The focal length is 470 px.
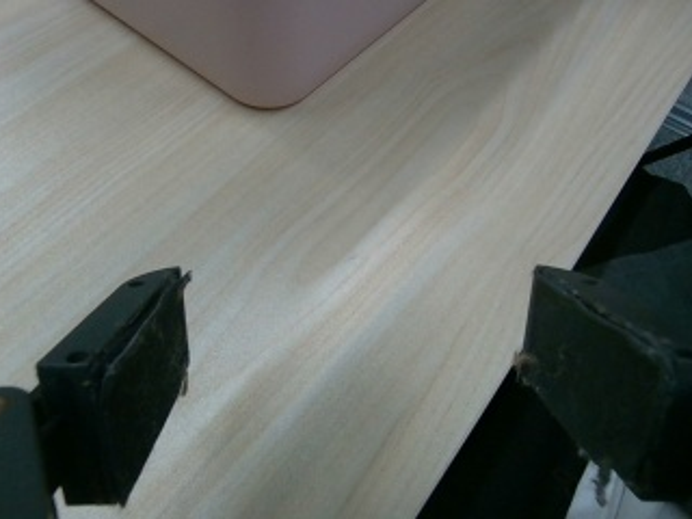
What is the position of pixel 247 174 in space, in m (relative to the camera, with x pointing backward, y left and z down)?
(-0.167, 0.036, -0.031)

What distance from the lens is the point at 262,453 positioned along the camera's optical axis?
12.5cm

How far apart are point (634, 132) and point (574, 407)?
6.01 inches

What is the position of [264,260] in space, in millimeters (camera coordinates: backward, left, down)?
(-152, 27, 0)

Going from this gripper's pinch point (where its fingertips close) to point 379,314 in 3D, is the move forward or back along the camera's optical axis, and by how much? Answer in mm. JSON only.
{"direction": "forward", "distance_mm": 33}

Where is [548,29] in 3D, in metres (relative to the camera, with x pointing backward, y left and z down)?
(-0.219, -0.092, -0.106)

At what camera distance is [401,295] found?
0.494 feet

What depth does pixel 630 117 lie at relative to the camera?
7.76 inches

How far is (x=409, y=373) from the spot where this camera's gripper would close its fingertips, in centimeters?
4.0

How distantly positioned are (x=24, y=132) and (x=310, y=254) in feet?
0.39

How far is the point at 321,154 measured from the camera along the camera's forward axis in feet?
0.57

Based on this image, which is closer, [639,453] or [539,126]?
[639,453]

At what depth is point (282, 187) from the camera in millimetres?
166

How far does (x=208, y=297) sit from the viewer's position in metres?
0.14

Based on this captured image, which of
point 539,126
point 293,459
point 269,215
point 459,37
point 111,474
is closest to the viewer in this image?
point 111,474

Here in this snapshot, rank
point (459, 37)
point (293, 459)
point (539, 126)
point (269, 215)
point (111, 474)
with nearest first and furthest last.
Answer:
point (111, 474) < point (293, 459) < point (269, 215) < point (539, 126) < point (459, 37)

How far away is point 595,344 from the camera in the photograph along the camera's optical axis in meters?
0.08

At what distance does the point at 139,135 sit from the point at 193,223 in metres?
0.05

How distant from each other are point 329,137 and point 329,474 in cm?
11.7

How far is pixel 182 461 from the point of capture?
122 mm

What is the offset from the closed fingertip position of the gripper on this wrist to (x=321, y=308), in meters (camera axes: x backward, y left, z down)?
(-0.032, 0.011, 0.008)

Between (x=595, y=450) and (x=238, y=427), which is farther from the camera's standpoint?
(x=238, y=427)

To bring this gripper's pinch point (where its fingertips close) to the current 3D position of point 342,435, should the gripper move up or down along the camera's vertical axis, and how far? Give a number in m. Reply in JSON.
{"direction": "down", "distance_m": 0.041}

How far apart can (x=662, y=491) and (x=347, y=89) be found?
0.541 ft

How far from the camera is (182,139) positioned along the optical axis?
0.17 meters

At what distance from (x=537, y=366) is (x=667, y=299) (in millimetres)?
193
